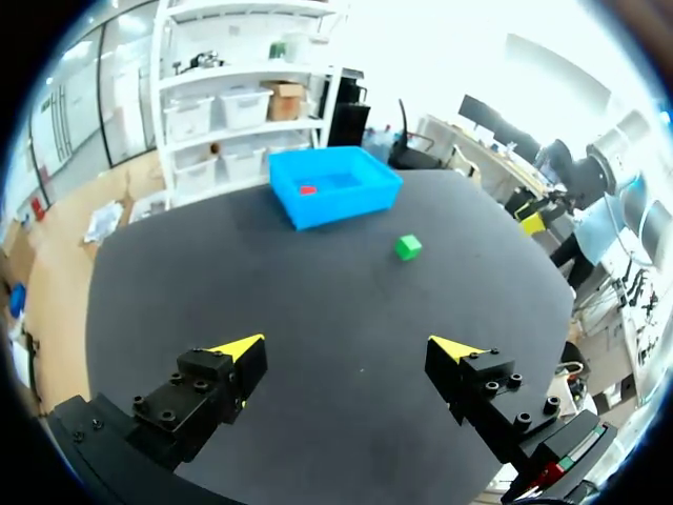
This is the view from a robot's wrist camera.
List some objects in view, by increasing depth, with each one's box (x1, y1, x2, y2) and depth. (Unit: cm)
1. green cube: [395, 235, 422, 261], 36.2 cm
2. blue plastic bin: [269, 146, 403, 230], 46.0 cm
3. clear plastic storage box: [164, 97, 215, 142], 79.9 cm
4. clear plastic storage box: [220, 87, 273, 129], 94.1 cm
5. clear plastic storage box: [174, 146, 218, 196], 107.6 cm
6. brown cardboard box: [262, 81, 305, 121], 109.0 cm
7. white metal shelf: [166, 119, 325, 153], 125.3 cm
8. clear plastic storage box: [221, 140, 265, 182], 125.9 cm
9. white metal shelf: [172, 175, 269, 206], 130.2 cm
10. black office chair: [388, 99, 444, 169], 146.7 cm
11. clear plastic storage box: [263, 132, 311, 155], 147.4 cm
12. black computer monitor: [458, 95, 501, 132], 214.8 cm

